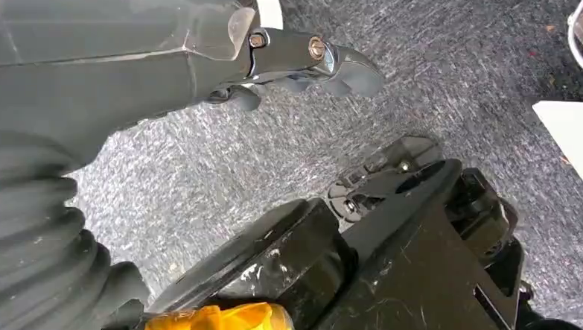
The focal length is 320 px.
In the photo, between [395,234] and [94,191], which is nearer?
[395,234]

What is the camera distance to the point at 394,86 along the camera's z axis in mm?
614

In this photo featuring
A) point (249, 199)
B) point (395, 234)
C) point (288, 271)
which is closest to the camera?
point (288, 271)

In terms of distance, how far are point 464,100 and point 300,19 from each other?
13.97 inches

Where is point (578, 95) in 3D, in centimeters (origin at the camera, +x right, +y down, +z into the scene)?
(47.2, -11.4, 51.1)

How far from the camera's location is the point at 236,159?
78.1 cm

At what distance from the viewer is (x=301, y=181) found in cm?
73.4

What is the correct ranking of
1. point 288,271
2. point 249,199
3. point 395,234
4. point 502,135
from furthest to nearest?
point 249,199 → point 502,135 → point 395,234 → point 288,271

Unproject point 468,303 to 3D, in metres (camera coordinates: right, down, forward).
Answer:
(0.095, 0.074, 0.166)

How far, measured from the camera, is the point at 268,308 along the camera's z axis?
116 mm

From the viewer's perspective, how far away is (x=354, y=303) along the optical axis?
0.131m

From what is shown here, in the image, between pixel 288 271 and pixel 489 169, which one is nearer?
pixel 288 271

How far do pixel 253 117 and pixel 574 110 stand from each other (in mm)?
572

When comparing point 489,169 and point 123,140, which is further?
point 123,140

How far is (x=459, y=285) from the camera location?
168 millimetres

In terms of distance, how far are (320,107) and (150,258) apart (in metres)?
0.688

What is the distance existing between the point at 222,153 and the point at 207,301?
69.1 cm

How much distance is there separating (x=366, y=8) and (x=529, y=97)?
33.0 cm

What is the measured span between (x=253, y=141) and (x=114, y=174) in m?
0.468

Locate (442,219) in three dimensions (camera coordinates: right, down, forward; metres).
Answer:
(0.089, 0.032, 0.186)

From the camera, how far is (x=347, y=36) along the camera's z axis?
626 mm

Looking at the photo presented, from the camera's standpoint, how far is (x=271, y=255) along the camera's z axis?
0.412ft

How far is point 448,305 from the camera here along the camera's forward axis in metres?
0.157
